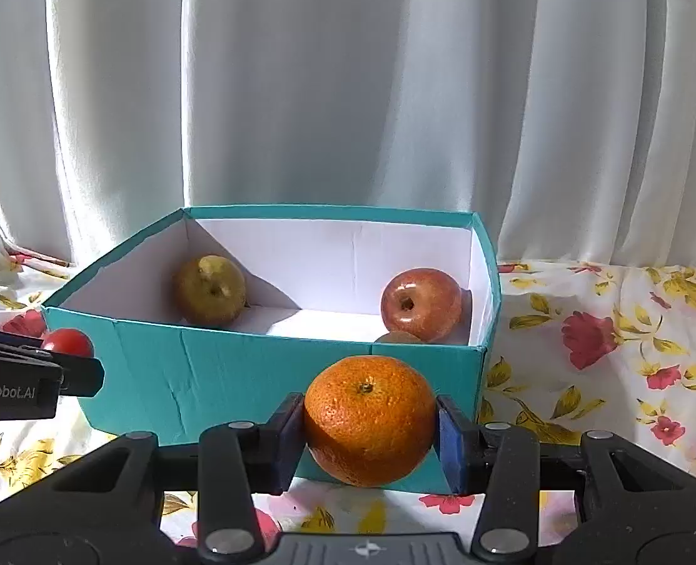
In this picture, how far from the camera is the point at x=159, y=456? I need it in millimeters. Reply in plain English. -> Measured from the camera, the point at x=159, y=456 is 83 mm away.
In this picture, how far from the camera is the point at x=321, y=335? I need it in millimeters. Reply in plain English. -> Measured from the camera, the point at x=321, y=335 is 415 mm away.
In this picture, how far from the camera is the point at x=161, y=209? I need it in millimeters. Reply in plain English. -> Measured from the camera, the point at x=161, y=209 is 472 mm away.
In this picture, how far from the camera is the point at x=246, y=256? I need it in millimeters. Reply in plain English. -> Measured from the camera, the point at x=246, y=256 is 446 mm away.
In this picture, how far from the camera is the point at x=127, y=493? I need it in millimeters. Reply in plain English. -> Measured from the camera, the point at x=127, y=493 is 64 mm away.
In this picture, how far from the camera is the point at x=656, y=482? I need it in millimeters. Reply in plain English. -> Measured from the camera, the point at x=656, y=482 is 64 mm away.
